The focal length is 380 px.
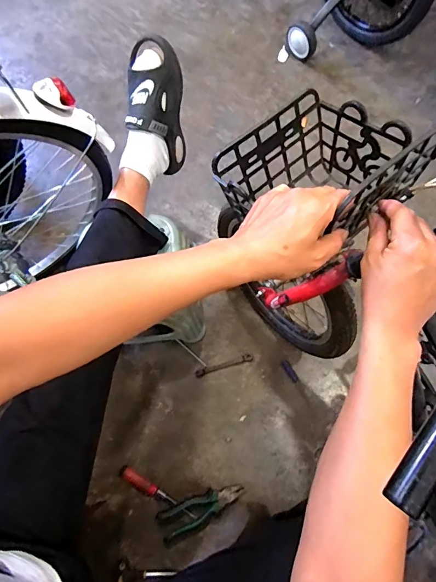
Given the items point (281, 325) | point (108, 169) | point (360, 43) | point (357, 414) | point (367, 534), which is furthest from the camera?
point (360, 43)

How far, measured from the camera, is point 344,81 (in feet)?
3.973

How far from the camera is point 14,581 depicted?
1.363ft

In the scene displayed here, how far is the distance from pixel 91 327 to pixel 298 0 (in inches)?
58.60

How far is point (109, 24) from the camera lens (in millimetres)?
1304

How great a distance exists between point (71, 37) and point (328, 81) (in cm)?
87.6

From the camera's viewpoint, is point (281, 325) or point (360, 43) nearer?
point (281, 325)

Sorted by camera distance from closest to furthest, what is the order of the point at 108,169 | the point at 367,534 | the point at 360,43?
the point at 367,534 < the point at 108,169 < the point at 360,43

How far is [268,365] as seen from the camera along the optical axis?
0.942 metres

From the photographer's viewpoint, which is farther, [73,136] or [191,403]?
[191,403]

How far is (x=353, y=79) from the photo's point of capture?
121.1 cm

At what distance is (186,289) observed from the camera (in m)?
0.348

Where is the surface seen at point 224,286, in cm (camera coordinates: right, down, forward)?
(0.6, -0.4, 36.1)

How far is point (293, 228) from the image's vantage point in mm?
363

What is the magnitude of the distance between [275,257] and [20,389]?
0.254 metres

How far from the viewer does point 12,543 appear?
1.658ft

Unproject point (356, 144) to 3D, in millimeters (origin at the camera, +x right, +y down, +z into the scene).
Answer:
(195, -206, 537)

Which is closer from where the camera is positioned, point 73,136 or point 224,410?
point 73,136

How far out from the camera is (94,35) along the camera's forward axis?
1298mm

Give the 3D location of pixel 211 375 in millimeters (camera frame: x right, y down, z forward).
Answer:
(-15, 205, 923)

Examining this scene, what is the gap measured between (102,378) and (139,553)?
435mm

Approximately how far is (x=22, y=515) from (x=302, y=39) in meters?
1.380

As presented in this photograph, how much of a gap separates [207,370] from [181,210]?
1.464 ft
